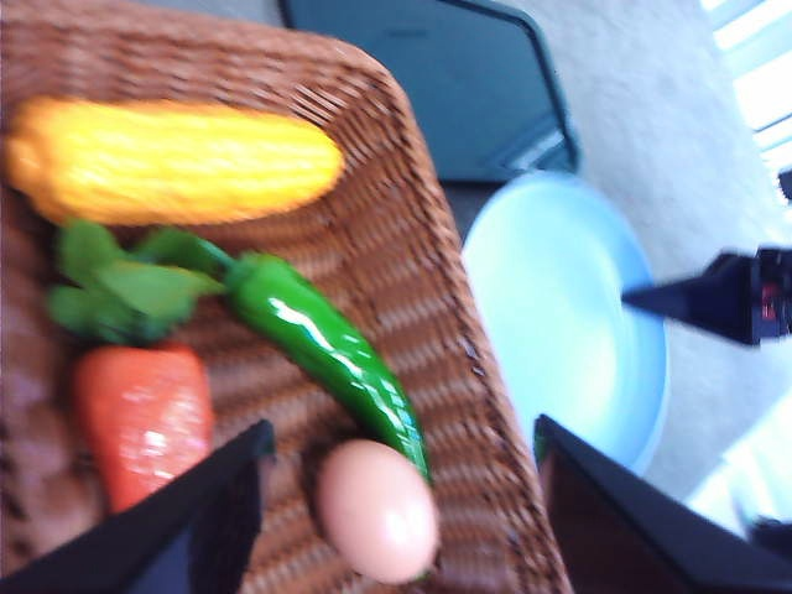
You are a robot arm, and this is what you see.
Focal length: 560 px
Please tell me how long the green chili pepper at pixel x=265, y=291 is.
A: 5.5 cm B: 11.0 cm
B
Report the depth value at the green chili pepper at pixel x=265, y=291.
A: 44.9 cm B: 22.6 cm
B
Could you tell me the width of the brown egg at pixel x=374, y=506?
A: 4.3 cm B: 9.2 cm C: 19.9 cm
A
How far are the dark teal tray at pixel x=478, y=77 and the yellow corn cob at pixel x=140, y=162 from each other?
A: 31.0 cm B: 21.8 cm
A
